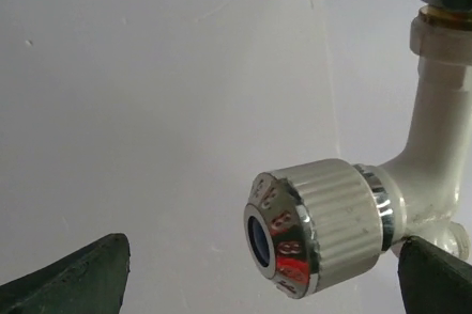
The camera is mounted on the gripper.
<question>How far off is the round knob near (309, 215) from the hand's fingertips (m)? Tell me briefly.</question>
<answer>I estimate 0.03 metres.</answer>
